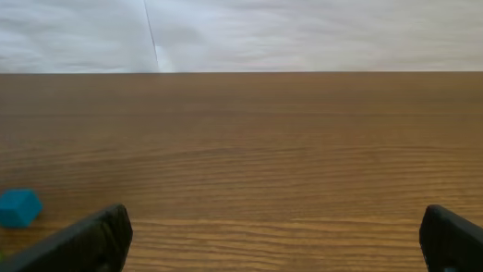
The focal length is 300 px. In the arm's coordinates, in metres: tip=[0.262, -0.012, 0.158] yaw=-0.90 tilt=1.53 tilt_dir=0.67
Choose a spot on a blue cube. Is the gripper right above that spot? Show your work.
Blue cube: at (15, 208)
Going straight down, the gripper lands: below the image
Offset right in the image: about -0.257 m
Offset up in the image: about 0.139 m
Image right, in the arm's axes = (cos(yaw), sin(yaw)) = (cos(-0.90), sin(-0.90)) = (0.622, -0.783)
Image up, in the arm's axes = (-sin(yaw), cos(yaw)) = (0.783, 0.622)
Move = offset right * image right + offset up * image up = -0.257 * (0.622, -0.783) + 0.139 * (0.783, 0.622) = (-0.051, 0.288) m
Target = tip + move = (0.262, -0.012) + (-0.051, 0.288) = (0.211, 0.276) m
Distance to move = sqrt((-0.051)^2 + 0.288^2) = 0.292 m
Lined up (within 0.02 m)? 0.292 >= 0.02, so no
